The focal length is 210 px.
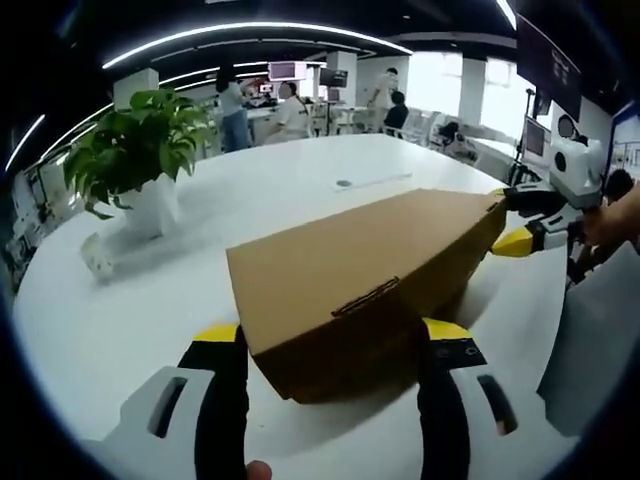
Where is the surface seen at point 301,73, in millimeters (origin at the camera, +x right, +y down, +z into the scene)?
(-436, -2540, 2697)

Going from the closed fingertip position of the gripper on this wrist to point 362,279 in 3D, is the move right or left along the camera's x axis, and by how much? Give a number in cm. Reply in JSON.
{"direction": "right", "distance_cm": 2.0}

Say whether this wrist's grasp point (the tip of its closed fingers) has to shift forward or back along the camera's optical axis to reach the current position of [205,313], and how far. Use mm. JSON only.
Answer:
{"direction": "forward", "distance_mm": 107}

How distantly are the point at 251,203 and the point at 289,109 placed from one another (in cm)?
237.3

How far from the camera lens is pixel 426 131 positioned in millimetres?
2182

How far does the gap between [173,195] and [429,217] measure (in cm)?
50.0

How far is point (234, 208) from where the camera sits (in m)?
0.44

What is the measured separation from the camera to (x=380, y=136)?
112.4 centimetres

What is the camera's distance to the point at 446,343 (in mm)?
75

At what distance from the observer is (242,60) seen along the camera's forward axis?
4.29 m

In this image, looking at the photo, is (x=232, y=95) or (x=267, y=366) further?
(x=232, y=95)

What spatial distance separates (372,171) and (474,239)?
0.53 m

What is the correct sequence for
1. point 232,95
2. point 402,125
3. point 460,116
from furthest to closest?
1. point 460,116
2. point 402,125
3. point 232,95

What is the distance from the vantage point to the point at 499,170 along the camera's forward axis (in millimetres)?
1594

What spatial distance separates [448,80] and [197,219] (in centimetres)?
586.6

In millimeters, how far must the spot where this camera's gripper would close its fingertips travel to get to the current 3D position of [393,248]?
59

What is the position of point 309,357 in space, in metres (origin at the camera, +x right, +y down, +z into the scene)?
(-0.008, 0.054, 0.079)

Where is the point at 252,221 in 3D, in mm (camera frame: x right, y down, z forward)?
(-151, -20, 403)

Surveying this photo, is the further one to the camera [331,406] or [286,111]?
[286,111]

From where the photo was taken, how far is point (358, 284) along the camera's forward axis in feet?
0.33

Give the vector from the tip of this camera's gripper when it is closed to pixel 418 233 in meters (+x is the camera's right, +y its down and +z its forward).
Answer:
(0.066, -0.049, 0.016)

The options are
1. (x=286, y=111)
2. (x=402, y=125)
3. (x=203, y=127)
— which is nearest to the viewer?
(x=203, y=127)

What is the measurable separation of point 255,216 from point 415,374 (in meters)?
0.39

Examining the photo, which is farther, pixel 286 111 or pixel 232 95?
pixel 286 111

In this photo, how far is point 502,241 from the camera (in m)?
0.16

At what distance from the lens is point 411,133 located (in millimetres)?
2208

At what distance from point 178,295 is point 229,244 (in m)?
0.13
